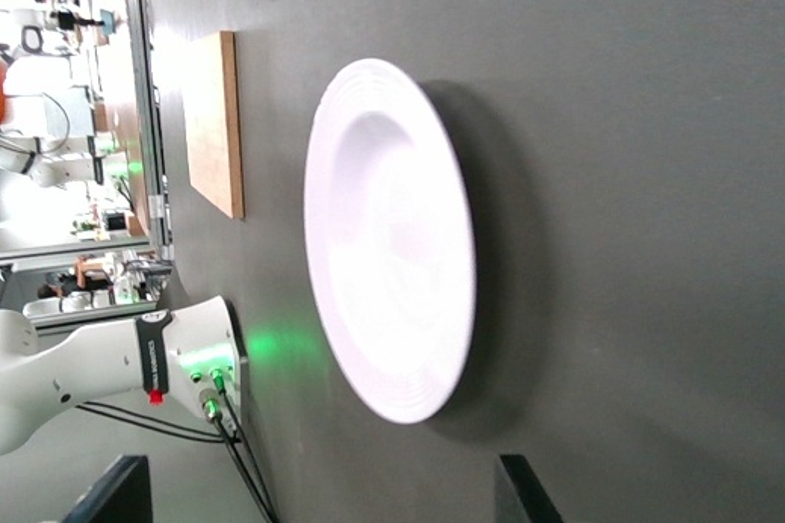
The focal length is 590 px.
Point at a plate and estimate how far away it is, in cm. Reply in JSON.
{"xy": [392, 245], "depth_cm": 38.3}
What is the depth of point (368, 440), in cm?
48.7
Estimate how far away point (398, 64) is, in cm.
36.6
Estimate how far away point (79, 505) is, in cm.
12.5
